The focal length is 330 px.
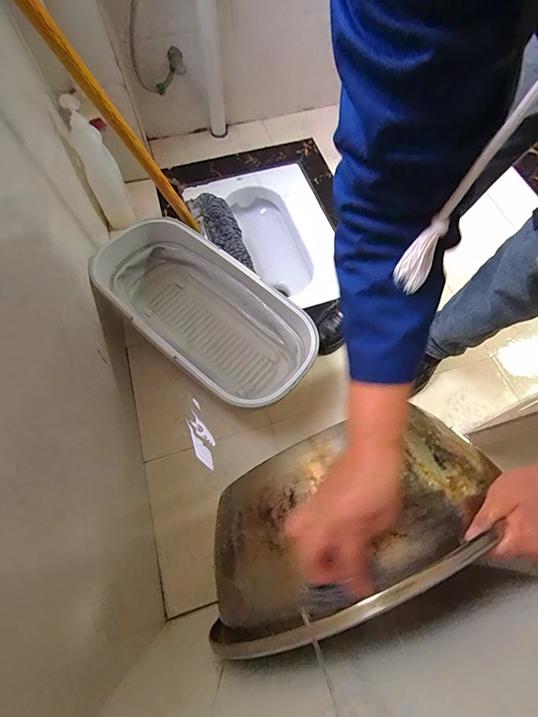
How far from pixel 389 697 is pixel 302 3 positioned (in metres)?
1.56

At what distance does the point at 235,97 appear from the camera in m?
1.10

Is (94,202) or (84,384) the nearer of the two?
(84,384)

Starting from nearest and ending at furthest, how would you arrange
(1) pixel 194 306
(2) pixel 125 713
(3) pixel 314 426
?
(2) pixel 125 713 → (3) pixel 314 426 → (1) pixel 194 306

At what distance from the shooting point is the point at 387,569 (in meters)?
0.29

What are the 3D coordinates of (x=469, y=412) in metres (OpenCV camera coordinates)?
(0.492, 0.132, 0.809)

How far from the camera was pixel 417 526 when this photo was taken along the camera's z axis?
304 millimetres

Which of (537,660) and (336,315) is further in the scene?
(336,315)

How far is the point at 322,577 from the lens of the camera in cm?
27.2

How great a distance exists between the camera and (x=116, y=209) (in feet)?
3.31

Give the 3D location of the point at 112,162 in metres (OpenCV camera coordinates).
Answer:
(-0.436, -0.544, 0.917)

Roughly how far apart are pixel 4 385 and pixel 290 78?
132.5 cm

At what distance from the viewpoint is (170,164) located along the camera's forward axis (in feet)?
3.67

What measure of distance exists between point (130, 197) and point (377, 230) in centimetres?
100.5

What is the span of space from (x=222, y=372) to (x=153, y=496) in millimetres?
315

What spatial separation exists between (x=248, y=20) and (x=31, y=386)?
115.2 cm

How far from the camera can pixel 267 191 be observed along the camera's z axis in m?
1.13

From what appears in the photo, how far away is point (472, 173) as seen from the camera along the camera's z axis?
0.710 ft

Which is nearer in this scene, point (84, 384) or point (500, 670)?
point (500, 670)

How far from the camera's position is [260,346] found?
32.61 inches

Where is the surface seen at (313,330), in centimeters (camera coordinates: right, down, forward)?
(9.1, -5.8, 68.1)

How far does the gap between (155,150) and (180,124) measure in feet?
0.55

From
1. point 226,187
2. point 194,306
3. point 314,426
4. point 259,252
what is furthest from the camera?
point 259,252
